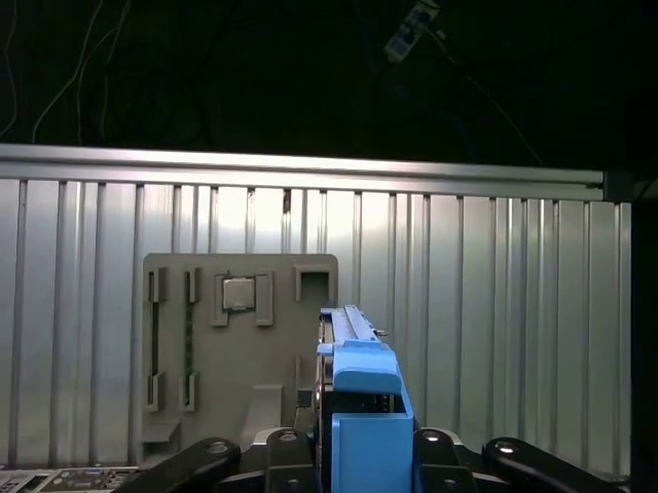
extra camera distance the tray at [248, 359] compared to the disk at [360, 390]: 0.322 m
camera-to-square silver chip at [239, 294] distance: 0.430 m
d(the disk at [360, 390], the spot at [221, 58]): 1.390 m
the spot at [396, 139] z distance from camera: 1.330 m
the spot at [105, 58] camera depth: 1.261 m
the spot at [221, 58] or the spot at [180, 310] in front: The spot at [180, 310]
